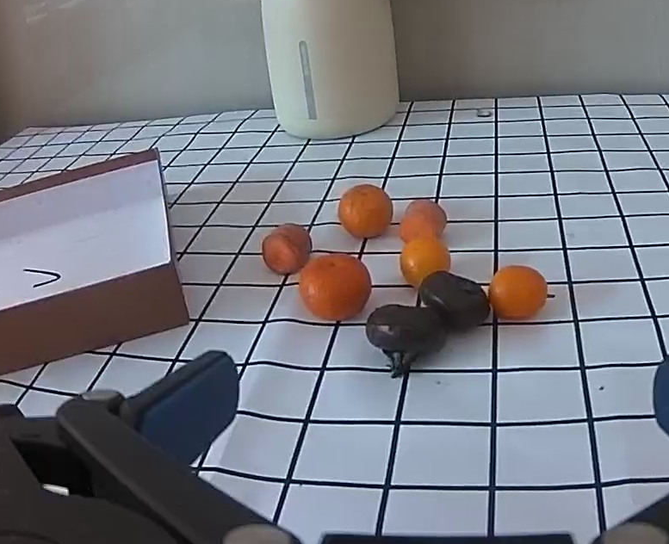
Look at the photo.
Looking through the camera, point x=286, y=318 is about 39.7 cm away.
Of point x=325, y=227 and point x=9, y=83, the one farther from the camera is point x=9, y=83.
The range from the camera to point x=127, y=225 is 53.0 cm.
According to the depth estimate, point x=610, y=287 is 36.6 cm from the camera.
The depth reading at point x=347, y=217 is 45.2 cm.
